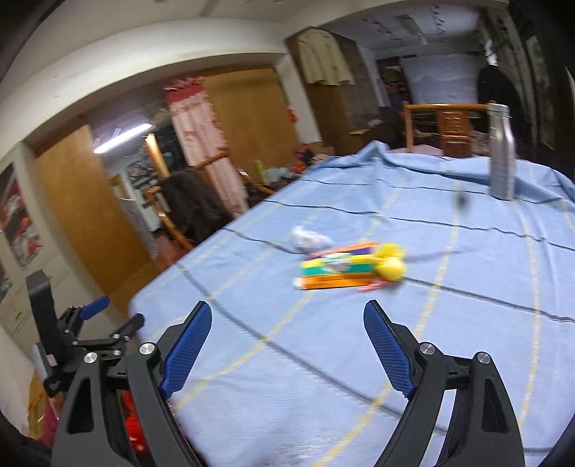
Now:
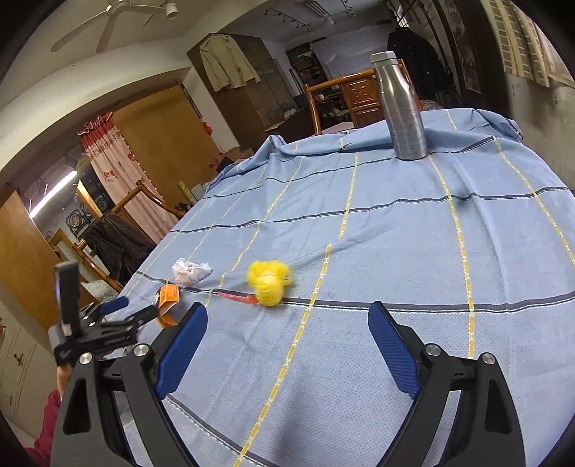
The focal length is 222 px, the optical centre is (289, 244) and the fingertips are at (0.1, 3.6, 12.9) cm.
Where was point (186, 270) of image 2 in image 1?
[311, 237]
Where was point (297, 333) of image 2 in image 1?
[426, 306]
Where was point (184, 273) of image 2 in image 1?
[310, 239]
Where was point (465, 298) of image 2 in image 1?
[534, 305]
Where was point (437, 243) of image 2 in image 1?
[519, 265]
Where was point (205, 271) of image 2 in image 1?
[327, 243]
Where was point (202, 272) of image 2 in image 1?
[325, 242]
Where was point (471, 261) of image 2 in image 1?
[539, 283]
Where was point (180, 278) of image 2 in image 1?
[304, 242]
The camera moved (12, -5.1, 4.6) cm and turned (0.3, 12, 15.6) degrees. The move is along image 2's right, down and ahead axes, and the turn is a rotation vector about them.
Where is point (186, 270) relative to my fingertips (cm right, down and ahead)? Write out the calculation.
Match in image 1: (311, 237)
Lens distortion: too large to triangulate
Depth by eye ≈ 32.1 cm
Right of the camera ≈ -16.1 cm
Down from the camera ≈ 4.1 cm
From the fingertips = (right, down, depth) - fingertips = (-16.1, 4.1, 32.1) - (0.1, 3.6, 12.9) = (-16.2, 0.5, 19.2) cm
Between the fingers? no
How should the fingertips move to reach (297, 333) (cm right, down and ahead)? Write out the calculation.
Match in image 1: (426, 306)
Lens distortion: too large to triangulate
Depth by eye ≈ 20.1 cm
Right of the camera ≈ 0.8 cm
Down from the camera ≈ 8.5 cm
From the fingertips = (right, down, depth) - fingertips = (0.8, 8.5, 20.1) - (0.1, 3.6, 12.9) = (0.7, 4.9, 7.2) cm
Between the fingers? no
